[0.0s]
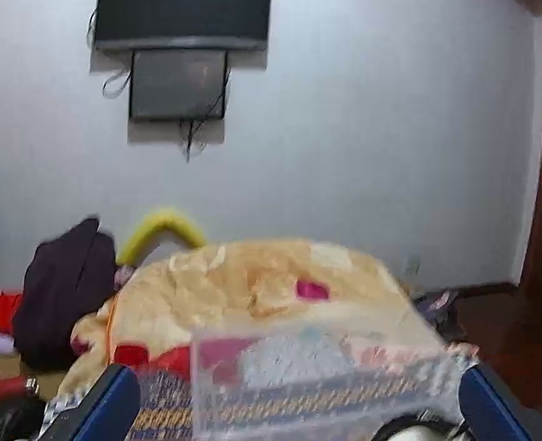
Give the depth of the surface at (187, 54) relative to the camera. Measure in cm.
145.3 centimeters
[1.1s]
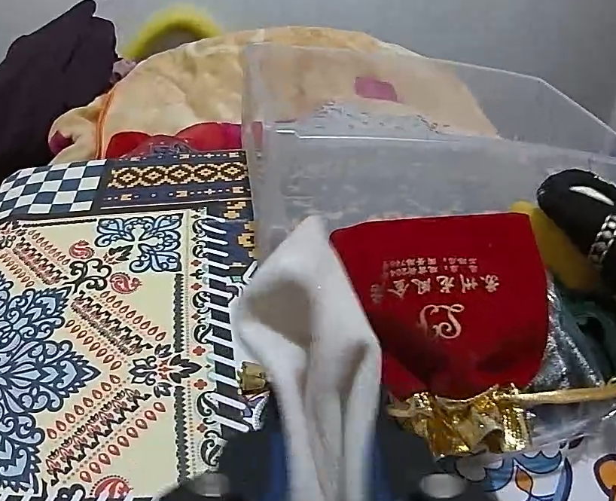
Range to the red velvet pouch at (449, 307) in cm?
14.3 centimeters
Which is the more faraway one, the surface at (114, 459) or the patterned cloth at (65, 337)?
the patterned cloth at (65, 337)
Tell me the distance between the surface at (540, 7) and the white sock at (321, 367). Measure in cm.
209.4 centimeters
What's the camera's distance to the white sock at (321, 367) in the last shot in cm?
9.6 centimeters
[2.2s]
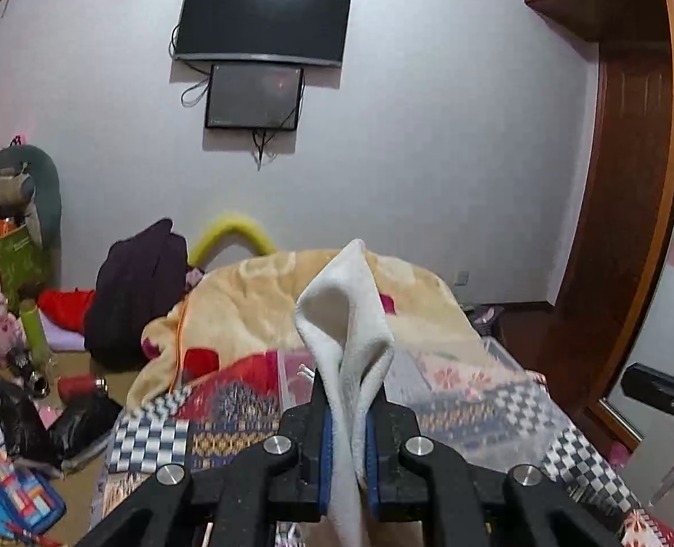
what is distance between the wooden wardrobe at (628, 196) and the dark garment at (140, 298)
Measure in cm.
242.0 centimeters
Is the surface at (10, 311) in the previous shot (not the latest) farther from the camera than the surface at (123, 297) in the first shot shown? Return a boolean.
false
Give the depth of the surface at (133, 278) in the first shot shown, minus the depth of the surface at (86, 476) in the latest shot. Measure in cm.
51.2 centimeters
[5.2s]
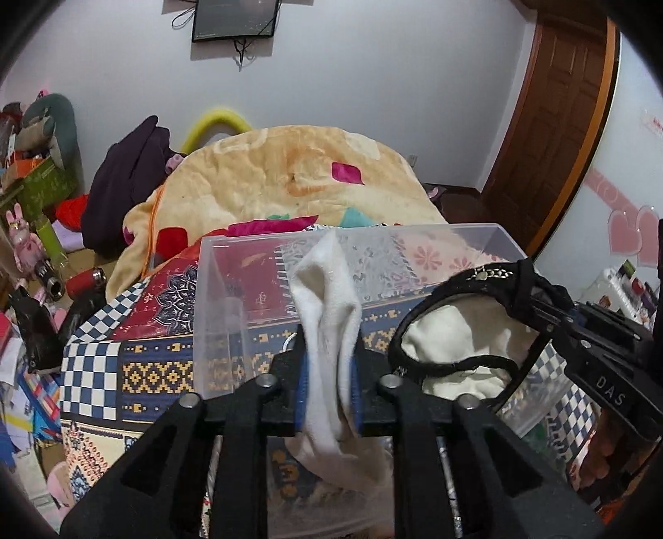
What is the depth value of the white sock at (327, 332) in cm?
9.8 centimeters
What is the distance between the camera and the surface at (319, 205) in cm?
46.5 centimeters
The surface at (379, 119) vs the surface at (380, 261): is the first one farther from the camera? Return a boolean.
true
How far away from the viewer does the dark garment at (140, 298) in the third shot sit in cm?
74.1 centimeters
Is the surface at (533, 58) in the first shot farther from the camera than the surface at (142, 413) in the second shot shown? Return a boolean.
true
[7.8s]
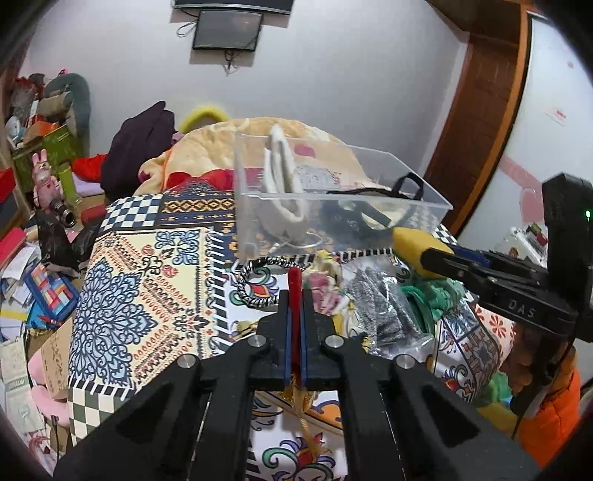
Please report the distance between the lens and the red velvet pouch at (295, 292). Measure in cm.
10.6 centimeters
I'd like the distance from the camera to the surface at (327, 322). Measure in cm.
9.3 centimeters
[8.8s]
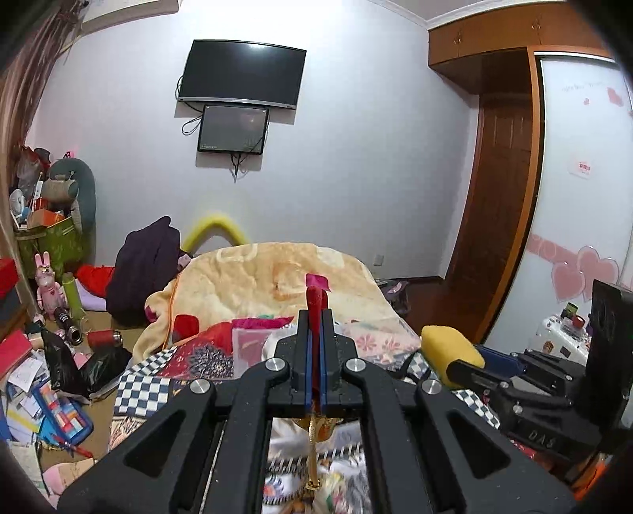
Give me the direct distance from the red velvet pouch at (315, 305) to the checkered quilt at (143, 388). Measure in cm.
31.6 centimeters
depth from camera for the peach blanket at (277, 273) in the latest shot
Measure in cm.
80.4 centimeters
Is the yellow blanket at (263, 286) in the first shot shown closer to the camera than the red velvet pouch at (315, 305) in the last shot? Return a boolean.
false
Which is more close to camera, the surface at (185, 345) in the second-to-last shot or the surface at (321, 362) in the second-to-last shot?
the surface at (321, 362) in the second-to-last shot
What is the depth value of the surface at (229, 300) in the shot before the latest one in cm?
18.0 centimeters
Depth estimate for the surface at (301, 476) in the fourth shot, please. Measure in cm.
11.8 centimeters
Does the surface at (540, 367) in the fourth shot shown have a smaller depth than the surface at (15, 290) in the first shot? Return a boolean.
true
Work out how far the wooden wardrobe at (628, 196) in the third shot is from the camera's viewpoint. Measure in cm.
152.4 centimeters
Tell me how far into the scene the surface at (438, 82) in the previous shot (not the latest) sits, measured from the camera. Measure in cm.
149.4 centimeters
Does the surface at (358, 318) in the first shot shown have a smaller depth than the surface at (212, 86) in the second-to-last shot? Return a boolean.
true
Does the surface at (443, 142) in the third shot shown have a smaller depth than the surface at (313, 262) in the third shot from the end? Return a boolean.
false
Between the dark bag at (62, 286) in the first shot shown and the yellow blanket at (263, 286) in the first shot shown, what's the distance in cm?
49.5 centimeters
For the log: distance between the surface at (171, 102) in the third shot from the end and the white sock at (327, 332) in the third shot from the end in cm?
145.4 centimeters
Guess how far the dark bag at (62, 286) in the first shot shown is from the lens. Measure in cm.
82.9 centimeters
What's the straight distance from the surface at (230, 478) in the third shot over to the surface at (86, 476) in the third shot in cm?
66.6 centimeters
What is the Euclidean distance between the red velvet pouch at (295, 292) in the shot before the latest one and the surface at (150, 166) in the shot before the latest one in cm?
66.8 centimeters
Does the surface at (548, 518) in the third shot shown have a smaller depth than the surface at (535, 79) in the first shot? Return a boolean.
true
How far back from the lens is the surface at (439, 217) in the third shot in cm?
180.6 centimeters
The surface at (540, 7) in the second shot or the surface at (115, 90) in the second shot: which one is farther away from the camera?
the surface at (540, 7) in the second shot
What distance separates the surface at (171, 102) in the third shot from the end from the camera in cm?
91.0 centimeters
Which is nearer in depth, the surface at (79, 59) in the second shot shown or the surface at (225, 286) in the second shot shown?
the surface at (225, 286) in the second shot shown
